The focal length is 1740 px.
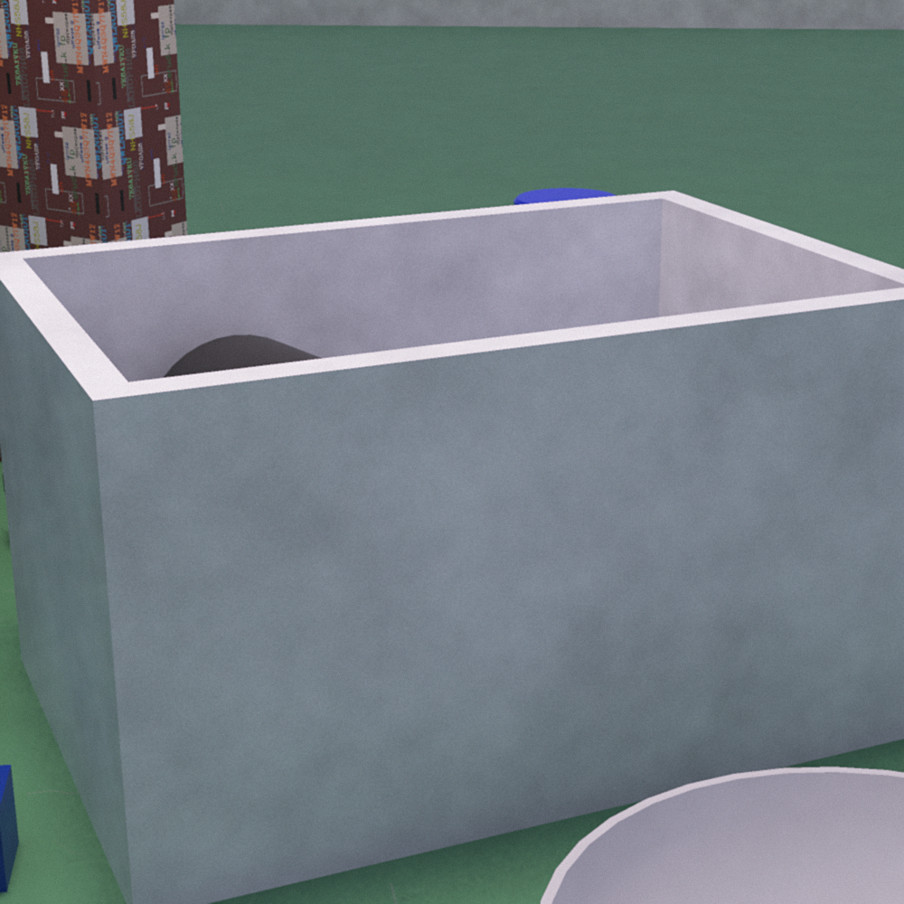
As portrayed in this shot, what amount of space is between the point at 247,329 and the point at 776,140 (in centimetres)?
134.6

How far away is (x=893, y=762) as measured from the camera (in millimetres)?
632

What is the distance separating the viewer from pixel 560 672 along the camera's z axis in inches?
22.75

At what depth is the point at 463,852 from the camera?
57.8 cm

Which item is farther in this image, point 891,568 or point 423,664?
point 891,568

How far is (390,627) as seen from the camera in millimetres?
547

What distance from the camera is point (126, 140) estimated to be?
853 millimetres

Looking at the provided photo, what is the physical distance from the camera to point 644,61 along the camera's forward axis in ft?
8.616

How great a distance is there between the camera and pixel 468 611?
0.557 metres

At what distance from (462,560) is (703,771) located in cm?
13.4

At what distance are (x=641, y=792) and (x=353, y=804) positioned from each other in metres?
0.108

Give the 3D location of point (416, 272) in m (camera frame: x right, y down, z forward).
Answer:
(-0.015, -0.074, 0.719)

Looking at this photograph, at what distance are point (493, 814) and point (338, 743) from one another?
0.218 feet

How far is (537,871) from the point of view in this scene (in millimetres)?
567

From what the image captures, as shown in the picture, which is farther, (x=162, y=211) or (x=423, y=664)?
(x=162, y=211)

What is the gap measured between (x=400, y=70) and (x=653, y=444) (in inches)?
81.14

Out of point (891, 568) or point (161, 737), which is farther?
point (891, 568)

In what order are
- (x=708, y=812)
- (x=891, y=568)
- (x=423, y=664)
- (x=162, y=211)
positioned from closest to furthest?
(x=708, y=812)
(x=423, y=664)
(x=891, y=568)
(x=162, y=211)

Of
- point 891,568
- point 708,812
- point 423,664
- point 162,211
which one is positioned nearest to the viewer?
point 708,812

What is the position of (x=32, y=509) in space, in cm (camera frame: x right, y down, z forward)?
(-15.0, 2.1, 62.6)

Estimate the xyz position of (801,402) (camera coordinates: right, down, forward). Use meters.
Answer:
(0.117, -0.016, 0.583)

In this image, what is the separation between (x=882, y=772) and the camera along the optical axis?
0.520 meters
